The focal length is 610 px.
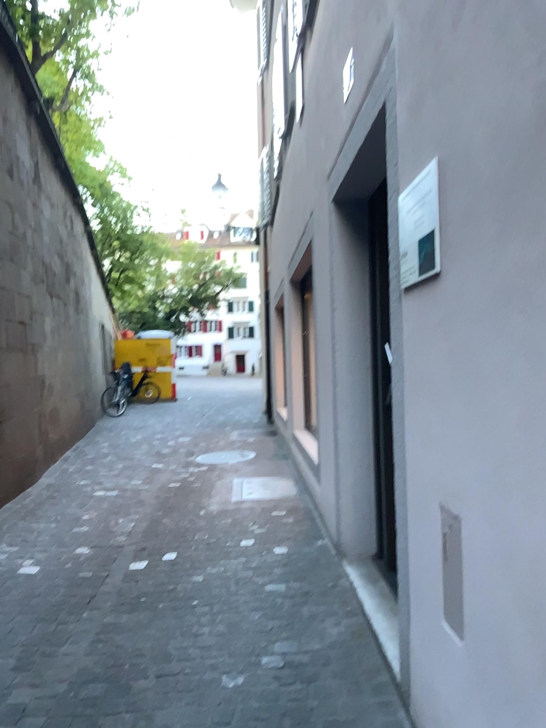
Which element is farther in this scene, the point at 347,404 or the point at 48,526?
the point at 48,526

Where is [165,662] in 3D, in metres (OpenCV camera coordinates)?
(-0.45, 1.28, 2.55)

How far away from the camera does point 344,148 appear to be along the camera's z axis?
2.61 m

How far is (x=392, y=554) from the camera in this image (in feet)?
9.52

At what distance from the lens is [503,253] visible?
1161 mm

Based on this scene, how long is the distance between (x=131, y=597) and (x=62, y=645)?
0.54 m

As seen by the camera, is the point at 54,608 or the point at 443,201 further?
the point at 54,608

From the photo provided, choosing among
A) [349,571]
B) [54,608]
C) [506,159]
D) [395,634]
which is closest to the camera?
[506,159]

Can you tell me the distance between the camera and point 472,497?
4.44 feet

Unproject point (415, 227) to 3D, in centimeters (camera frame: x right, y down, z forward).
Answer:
(41, -37, 175)

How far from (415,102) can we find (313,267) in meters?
2.40

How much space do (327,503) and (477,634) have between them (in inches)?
106

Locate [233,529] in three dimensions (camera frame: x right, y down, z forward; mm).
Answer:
(-279, 1250, 4402)

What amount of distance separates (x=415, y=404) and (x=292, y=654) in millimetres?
1380

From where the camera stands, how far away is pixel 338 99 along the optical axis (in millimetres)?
2951

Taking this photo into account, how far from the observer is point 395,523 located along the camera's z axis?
202 cm

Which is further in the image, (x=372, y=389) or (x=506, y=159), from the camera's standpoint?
(x=372, y=389)

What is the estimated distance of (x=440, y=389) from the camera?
1560mm

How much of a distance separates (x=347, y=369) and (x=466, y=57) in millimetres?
2352

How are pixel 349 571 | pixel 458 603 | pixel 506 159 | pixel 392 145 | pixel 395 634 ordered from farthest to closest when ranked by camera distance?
pixel 349 571 → pixel 395 634 → pixel 392 145 → pixel 458 603 → pixel 506 159

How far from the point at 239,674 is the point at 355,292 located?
6.72ft

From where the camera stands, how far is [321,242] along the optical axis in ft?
12.6

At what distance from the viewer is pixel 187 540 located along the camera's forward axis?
4.20m
